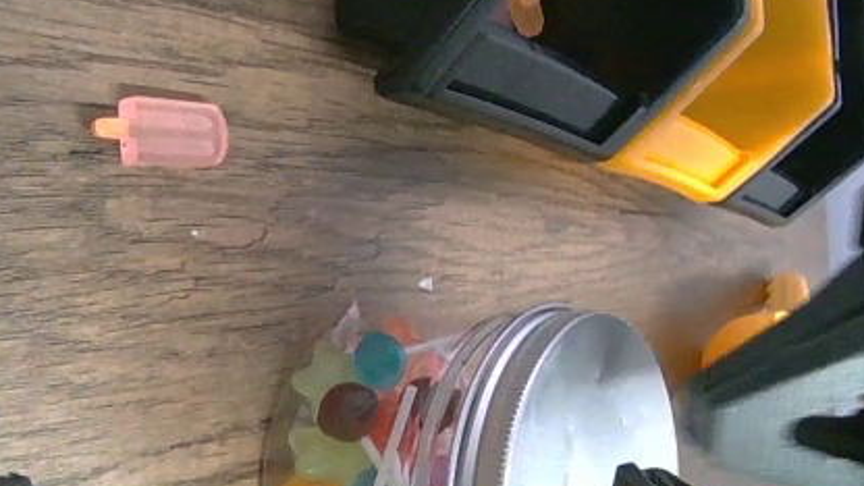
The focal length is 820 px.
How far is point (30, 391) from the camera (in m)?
0.16
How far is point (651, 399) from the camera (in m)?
0.19
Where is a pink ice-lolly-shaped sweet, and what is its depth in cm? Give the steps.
Location: (160, 133)
Opposite edges: (158, 164), (161, 98)
Span in pixels = √((161 − 158)² + (164 − 98)²) = 66 px
Real span ≈ 1.5 cm
Depth = focal length × real span ÷ span in pixels = 820 × 1.5 ÷ 66 = 18.6 cm
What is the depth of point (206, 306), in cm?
19.2
